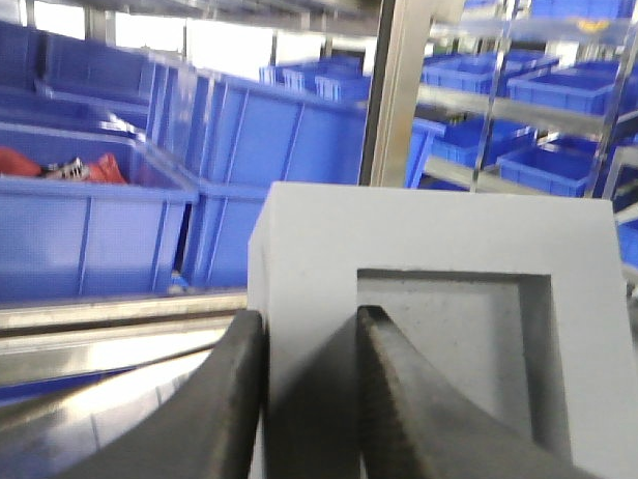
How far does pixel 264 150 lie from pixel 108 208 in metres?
0.24

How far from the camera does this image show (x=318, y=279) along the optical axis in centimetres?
11.7

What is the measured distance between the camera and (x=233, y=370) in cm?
8.8

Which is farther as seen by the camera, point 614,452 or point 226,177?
point 226,177

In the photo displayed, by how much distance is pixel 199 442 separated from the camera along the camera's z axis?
2.67 inches

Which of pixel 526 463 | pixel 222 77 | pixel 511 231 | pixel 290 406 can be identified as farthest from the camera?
pixel 222 77

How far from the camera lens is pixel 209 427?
72 millimetres

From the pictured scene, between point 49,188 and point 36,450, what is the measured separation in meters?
0.29

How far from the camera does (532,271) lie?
0.424ft

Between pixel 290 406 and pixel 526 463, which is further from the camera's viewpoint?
pixel 290 406

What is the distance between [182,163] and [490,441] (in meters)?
0.80

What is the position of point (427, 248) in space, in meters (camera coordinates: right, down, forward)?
(0.028, 0.002, 0.131)

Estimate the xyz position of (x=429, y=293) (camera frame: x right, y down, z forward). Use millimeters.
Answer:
(29, 14, 138)

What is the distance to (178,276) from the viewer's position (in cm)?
80.1

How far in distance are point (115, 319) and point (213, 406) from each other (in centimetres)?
66.3

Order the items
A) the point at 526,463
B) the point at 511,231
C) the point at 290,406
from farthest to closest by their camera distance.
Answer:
the point at 511,231, the point at 290,406, the point at 526,463

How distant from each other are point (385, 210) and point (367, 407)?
0.157 feet

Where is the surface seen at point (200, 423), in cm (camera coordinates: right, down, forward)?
(-1.7, 2.6, 7.3)

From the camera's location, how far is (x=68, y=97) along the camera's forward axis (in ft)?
3.89

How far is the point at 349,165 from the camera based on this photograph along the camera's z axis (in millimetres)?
879

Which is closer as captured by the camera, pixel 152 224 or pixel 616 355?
pixel 616 355

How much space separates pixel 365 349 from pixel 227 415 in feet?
0.13

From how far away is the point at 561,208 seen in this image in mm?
133
